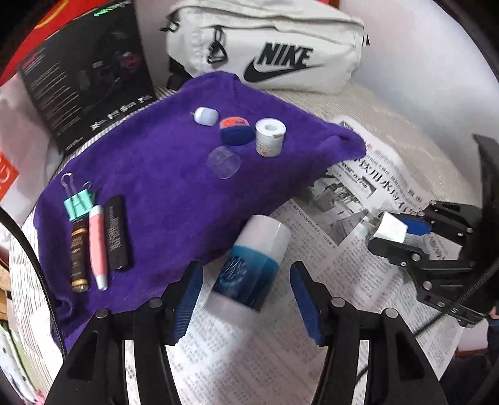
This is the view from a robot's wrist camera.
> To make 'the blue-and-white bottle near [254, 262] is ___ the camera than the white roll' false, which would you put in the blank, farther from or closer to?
farther from
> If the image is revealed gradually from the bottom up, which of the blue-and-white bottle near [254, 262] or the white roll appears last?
the white roll
